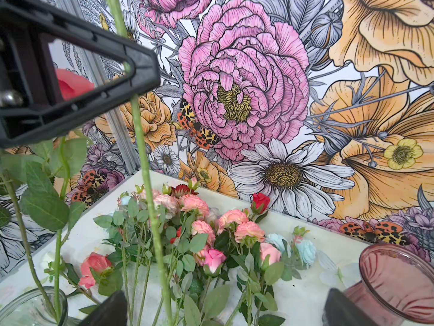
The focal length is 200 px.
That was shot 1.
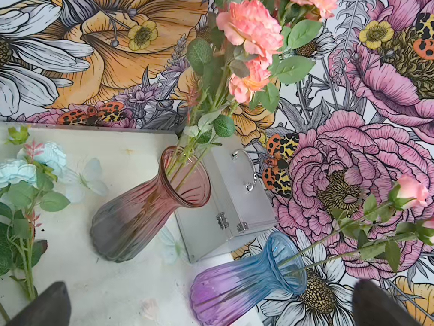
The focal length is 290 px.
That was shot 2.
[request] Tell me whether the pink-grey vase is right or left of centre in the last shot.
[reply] left
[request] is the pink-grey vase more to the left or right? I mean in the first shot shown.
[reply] right
